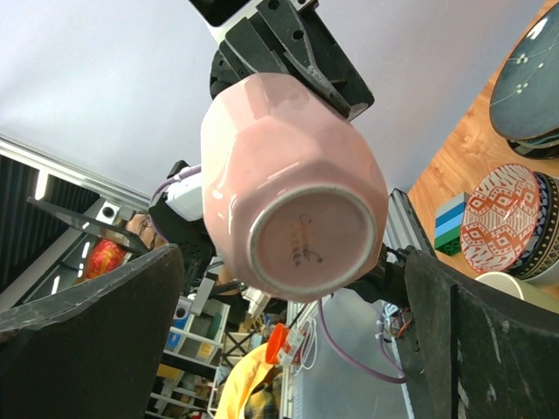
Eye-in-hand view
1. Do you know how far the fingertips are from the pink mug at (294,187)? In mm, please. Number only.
38
